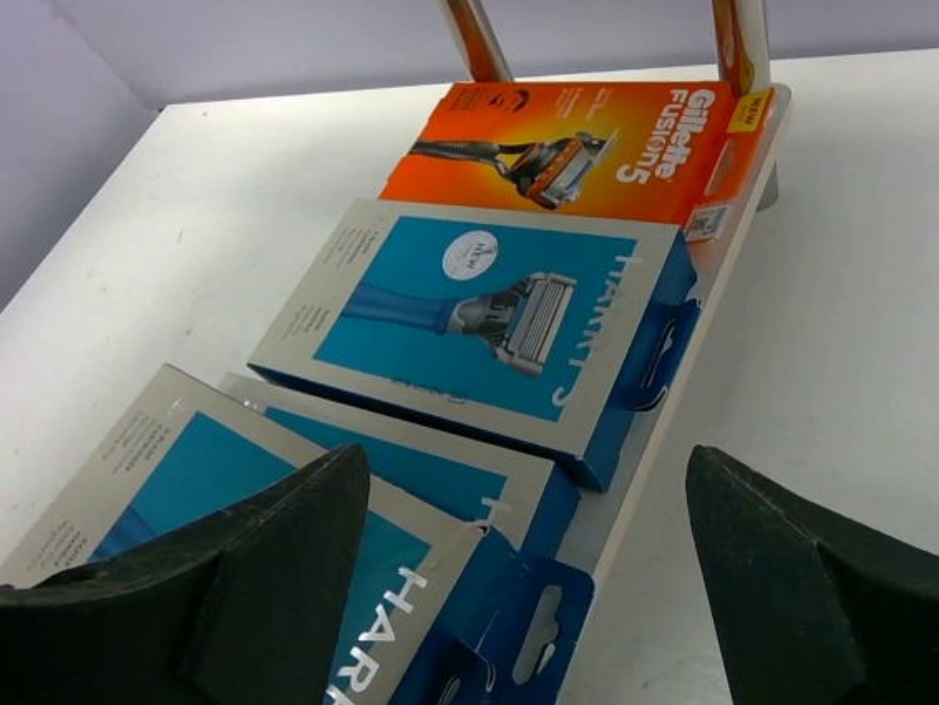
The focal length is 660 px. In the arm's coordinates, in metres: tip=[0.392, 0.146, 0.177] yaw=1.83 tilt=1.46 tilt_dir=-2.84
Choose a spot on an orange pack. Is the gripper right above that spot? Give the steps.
Orange pack: at (657, 153)
Where the gripper would land: (663, 617)
Offset right in the picture: about 0.037 m
Offset up in the picture: about 0.193 m
Picture right, in the arm's axes = (cos(yaw), sin(yaw)) = (cos(1.83), sin(1.83)) = (-0.256, 0.967)
Picture up, in the arm's axes = (-sin(yaw), cos(yaw)) = (-0.967, -0.256)
Move = offset right * picture right + offset up * picture up = 0.037 * (-0.256, 0.967) + 0.193 * (-0.967, -0.256) = (-0.196, -0.014) m
Goal = tip + move = (0.392, 0.146) + (-0.196, -0.014) = (0.196, 0.132) m
Distance to move = sqrt((-0.196)^2 + (-0.014)^2) = 0.196 m
Lined up (within 0.02 m)? 0.196 >= 0.02, so no
